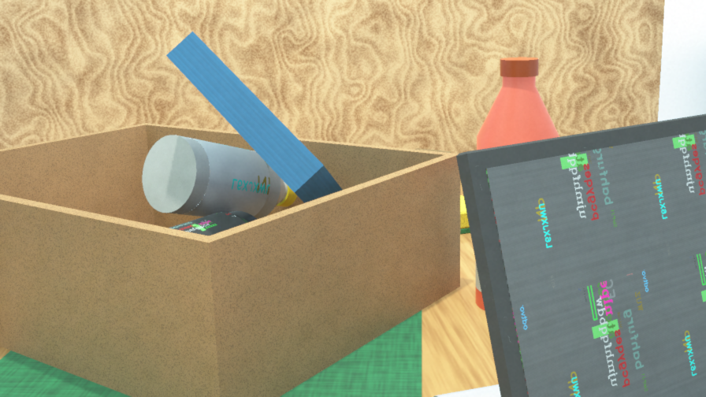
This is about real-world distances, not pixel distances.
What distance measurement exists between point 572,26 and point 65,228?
0.934 meters

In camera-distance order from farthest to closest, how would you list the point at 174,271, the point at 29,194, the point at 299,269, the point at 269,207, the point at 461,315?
the point at 29,194 → the point at 269,207 → the point at 461,315 → the point at 299,269 → the point at 174,271

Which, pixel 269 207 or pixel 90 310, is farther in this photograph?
pixel 269 207

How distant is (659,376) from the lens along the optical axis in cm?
42.0

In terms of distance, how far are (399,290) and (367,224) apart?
0.253 ft

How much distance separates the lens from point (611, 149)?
41.9 cm

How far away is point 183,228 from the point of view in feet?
2.161

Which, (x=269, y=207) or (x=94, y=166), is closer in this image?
(x=269, y=207)

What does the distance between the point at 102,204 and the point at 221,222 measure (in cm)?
27.0

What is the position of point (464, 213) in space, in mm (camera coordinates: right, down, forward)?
(121, 17, 904)

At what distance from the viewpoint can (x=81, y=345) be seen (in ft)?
1.895

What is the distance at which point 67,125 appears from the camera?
1.229m

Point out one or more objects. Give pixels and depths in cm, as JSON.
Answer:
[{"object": "tray", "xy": [253, 120], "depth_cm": 61.1}, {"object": "bottle", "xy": [210, 179], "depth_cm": 68.7}]

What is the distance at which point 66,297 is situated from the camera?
576 mm

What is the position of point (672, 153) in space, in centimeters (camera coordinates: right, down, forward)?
(16.9, -2.4, 44.2)

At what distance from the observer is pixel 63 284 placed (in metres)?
0.575

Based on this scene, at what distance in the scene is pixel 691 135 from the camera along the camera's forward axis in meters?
0.451

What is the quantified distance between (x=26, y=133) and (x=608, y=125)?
888mm
